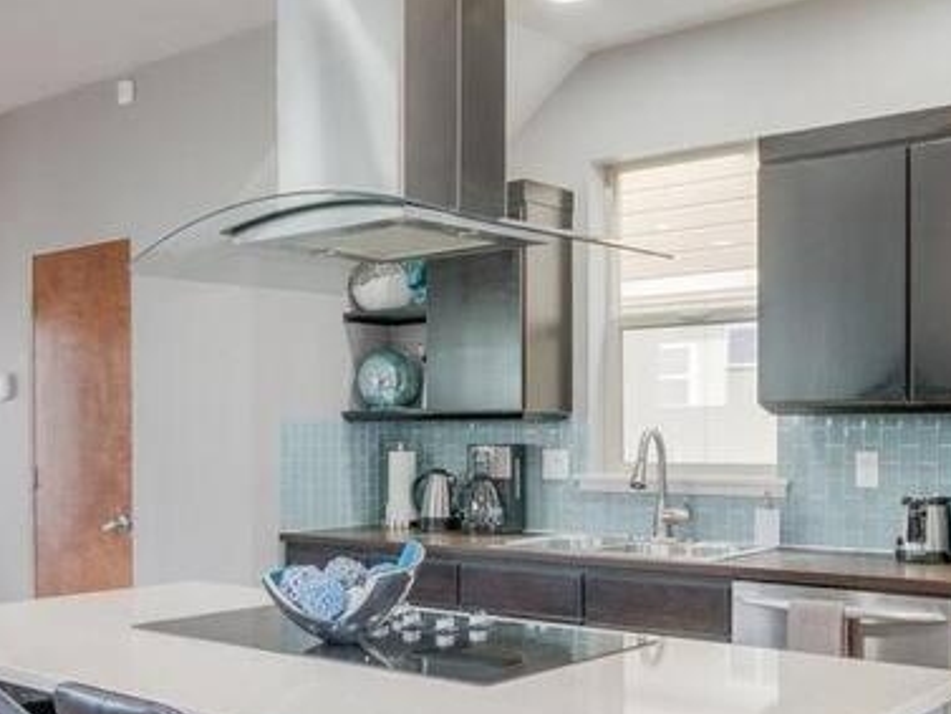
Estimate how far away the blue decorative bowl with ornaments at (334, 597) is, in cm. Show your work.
Endpoints: (262, 586), (426, 554)
Actual span ≈ 32.1 cm
Span in the image = √((426 - 262)² + (586 - 554)²) = 167 px
Focal length ≈ 1270 px
Depth = focal length × actual span / span in the image = 1270 × 32.1 / 167 = 244.1 cm
